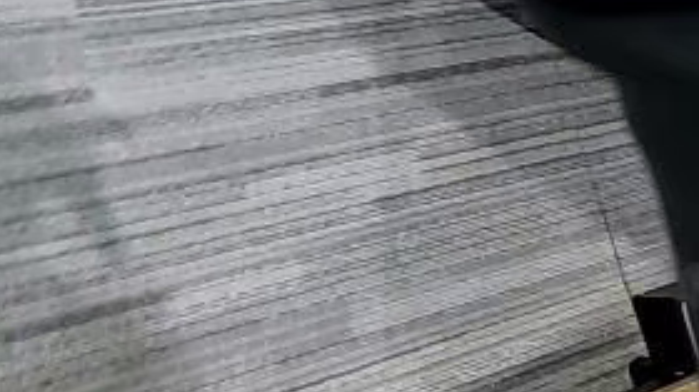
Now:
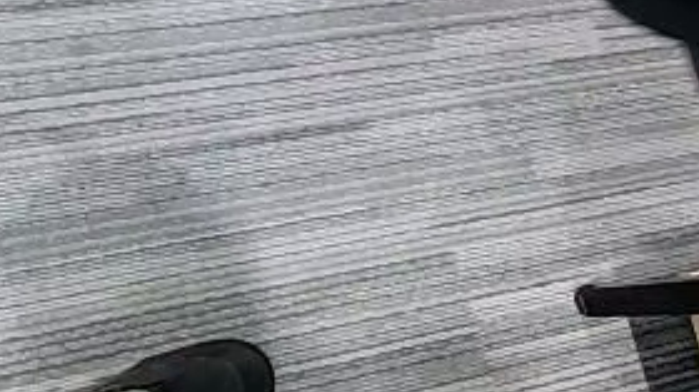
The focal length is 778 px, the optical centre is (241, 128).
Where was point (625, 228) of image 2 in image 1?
[444, 380]
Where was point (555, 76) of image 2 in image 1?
[375, 216]
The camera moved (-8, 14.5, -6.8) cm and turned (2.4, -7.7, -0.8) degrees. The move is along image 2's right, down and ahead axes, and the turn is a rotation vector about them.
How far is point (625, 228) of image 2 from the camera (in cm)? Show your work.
Match in image 1: (444, 380)
Lens distortion: small
Corrected for the turn = (444, 380) rotated by (-2.4, 7.7, 0.8) degrees = (560, 433)
Disparity in y = 433 - 228 = 205 px
Pixels from centre = 433 - 128 = 305 px
Depth = (focal length * move down - pixels from centre * move ahead) / disparity = (778 * 14.5 - 305 * (-6.8)) / 205 = (11281 - (-2074)) / 205 = 13355 / 205 = 65.1 cm
